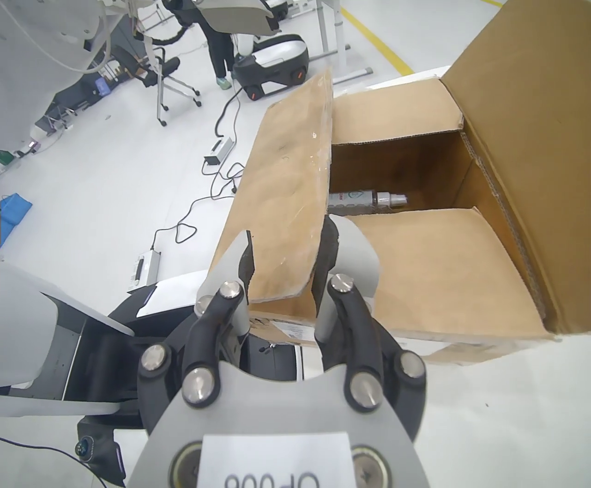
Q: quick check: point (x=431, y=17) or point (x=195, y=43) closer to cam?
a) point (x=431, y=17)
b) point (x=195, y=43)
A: a
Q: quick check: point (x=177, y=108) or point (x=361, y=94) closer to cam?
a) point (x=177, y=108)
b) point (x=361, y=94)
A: b
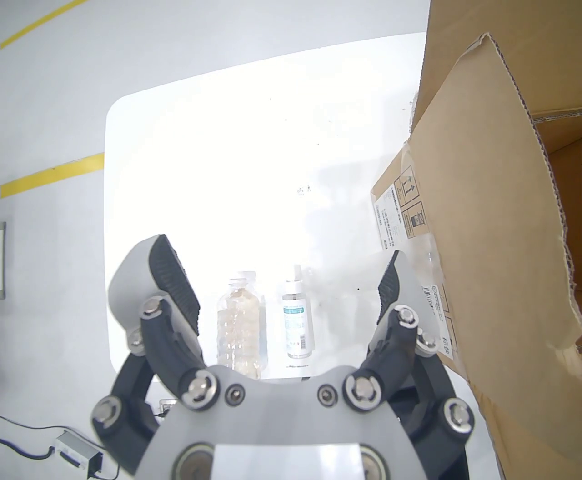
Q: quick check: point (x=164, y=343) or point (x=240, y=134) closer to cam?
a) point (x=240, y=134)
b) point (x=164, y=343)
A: b
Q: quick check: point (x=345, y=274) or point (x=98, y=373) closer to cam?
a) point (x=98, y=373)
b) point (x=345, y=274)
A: b
